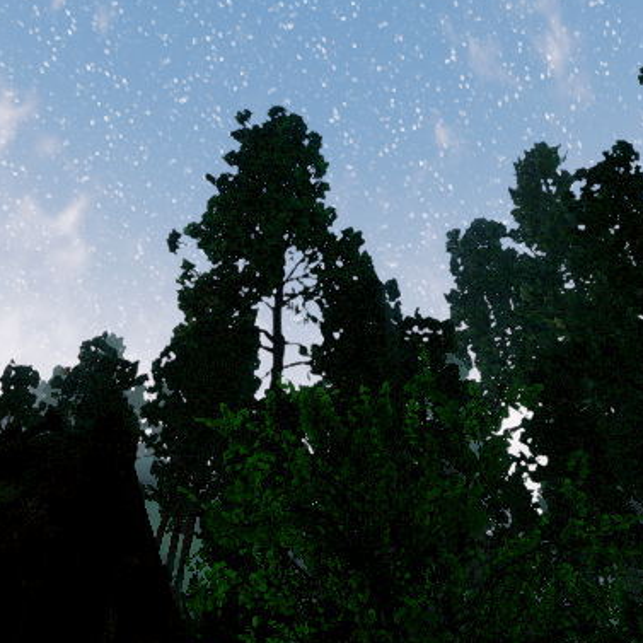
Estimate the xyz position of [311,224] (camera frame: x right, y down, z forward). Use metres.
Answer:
(-0.99, -9.12, 50.10)

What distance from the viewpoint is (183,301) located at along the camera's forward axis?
5112cm

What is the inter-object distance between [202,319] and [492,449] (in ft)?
174

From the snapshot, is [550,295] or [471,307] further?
[471,307]

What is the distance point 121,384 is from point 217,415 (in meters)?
9.39

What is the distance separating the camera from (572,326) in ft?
220

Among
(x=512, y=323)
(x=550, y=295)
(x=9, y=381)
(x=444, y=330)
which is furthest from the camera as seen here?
(x=512, y=323)

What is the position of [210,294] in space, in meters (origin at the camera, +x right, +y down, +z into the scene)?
(-9.40, -2.38, 45.56)

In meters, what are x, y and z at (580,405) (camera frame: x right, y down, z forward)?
(18.09, 5.55, 41.90)

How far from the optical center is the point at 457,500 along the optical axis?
22.9 feet

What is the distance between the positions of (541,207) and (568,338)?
19393 mm

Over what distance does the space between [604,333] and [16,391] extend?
6649 cm

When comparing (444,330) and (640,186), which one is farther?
(444,330)

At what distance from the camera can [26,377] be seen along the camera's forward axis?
187 ft

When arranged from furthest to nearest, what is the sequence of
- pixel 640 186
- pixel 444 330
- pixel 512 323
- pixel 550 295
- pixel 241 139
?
pixel 512 323
pixel 550 295
pixel 241 139
pixel 444 330
pixel 640 186

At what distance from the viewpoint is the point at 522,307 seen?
78799 millimetres

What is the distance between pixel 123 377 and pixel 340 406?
21.8 meters

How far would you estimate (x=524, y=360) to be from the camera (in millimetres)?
69627

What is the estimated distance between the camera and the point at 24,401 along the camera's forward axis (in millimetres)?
56223

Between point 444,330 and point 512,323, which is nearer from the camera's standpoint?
point 444,330

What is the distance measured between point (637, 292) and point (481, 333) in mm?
20454

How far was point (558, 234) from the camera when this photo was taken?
247ft

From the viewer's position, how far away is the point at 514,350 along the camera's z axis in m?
81.6
